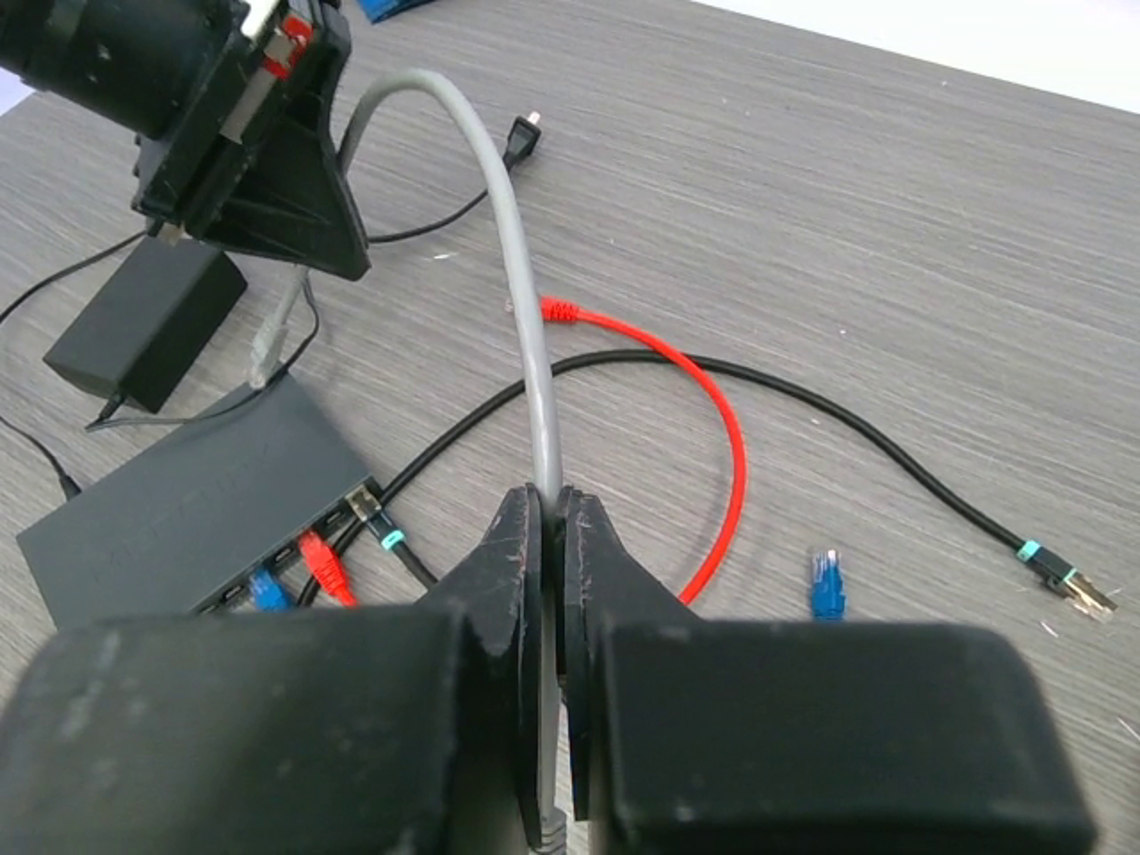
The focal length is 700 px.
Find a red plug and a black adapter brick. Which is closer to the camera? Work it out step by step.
Red plug: pixel (323, 561), depth ≈ 34.0 cm
Black adapter brick: pixel (136, 339), depth ≈ 39.4 cm
Compare the depths: 34.0 < 39.4
Closer: red plug
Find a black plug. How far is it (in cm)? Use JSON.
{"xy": [524, 138], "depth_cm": 47.2}
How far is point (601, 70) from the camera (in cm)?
53.5
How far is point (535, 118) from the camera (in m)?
0.48
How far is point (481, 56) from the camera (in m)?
0.56
